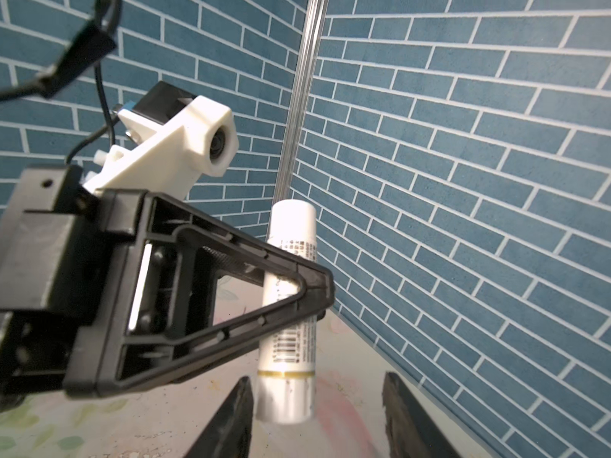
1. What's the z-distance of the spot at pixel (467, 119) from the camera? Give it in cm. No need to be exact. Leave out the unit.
45
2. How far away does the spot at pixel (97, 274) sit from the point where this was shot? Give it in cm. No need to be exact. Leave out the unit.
9
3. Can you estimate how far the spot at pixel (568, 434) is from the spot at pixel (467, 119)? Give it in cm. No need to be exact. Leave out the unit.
51
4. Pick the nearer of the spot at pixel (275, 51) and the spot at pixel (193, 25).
spot at pixel (193, 25)
